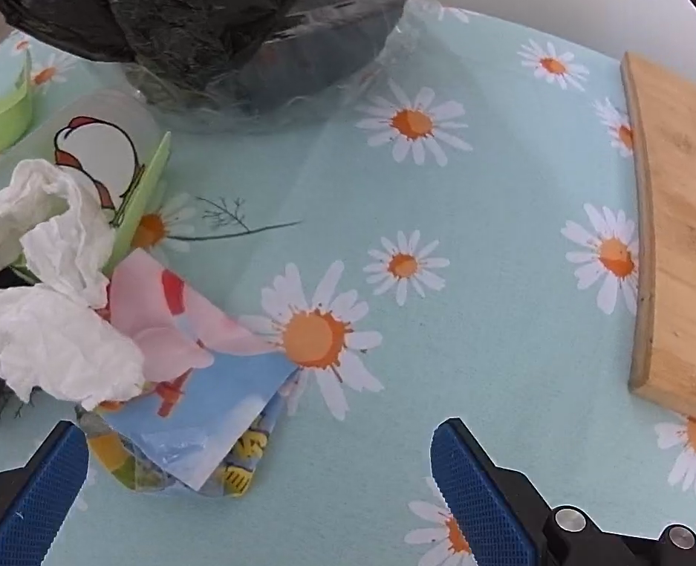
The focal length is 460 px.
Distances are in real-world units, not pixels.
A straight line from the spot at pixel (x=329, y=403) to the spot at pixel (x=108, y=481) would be 4.0 inches long.
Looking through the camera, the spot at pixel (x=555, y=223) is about 8.6 inches away.
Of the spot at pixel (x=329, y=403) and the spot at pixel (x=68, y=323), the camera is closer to the spot at pixel (x=68, y=323).
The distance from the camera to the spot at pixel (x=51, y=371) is 5.1 inches.
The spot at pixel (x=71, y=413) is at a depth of 6.9 inches.
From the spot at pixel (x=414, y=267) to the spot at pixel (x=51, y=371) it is 6.1 inches.
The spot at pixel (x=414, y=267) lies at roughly 8.2 inches from the camera.
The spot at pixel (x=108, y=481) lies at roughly 6.4 inches from the camera.
